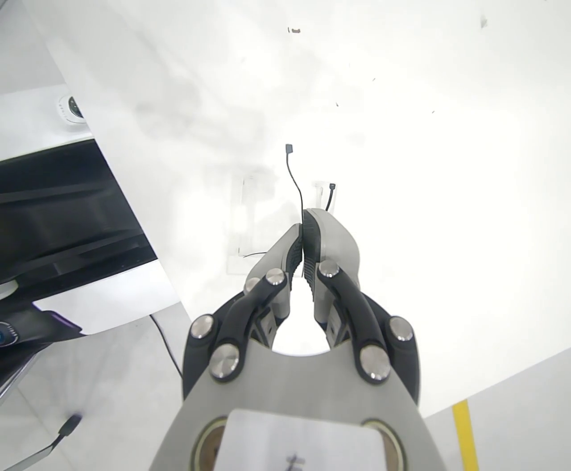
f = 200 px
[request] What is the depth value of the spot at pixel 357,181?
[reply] 22.9 cm
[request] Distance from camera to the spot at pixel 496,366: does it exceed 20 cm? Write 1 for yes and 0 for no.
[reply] 1
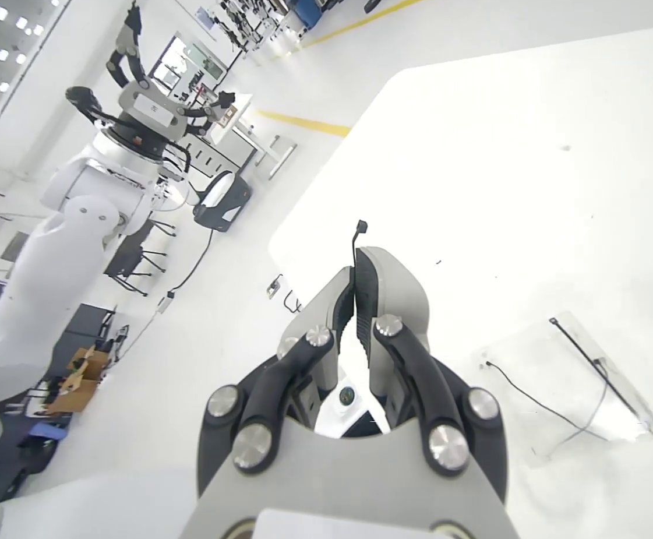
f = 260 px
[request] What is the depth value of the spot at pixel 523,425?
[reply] 22.6 cm
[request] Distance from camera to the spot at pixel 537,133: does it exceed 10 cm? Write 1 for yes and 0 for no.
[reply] 1
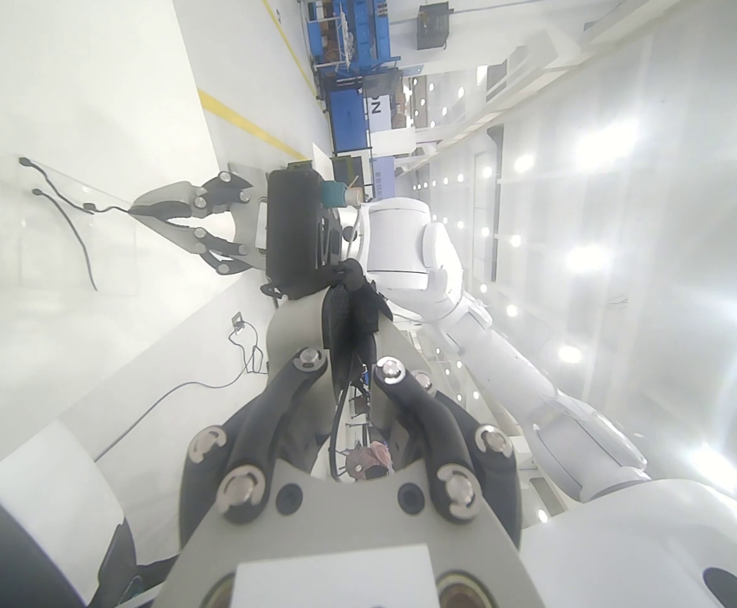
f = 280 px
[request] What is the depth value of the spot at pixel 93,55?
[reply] 28.1 cm
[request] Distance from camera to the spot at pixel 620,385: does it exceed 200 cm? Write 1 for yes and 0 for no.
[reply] 1
